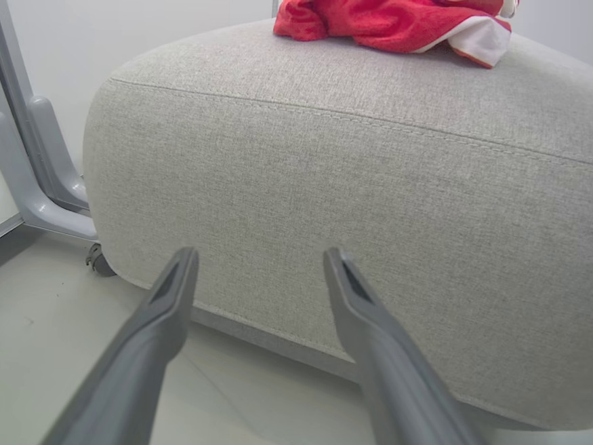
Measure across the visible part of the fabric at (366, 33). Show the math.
Real size ≈ 19.0 cm
Edge pixels: (276, 33), (509, 33)
Apparent size = 509 − 276 = 233 px
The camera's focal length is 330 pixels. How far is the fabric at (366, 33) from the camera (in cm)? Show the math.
Distance from the camera = focal length × real size ÷ apparent size = 330 × 19.0 ÷ 233 = 26.9 cm
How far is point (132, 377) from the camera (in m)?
0.065
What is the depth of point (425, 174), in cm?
21.3
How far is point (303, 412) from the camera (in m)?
0.394
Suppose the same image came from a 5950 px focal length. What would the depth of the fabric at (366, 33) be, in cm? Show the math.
Distance from the camera = focal length × real size ÷ apparent size = 5950 × 19.0 ÷ 233 = 485.2 cm
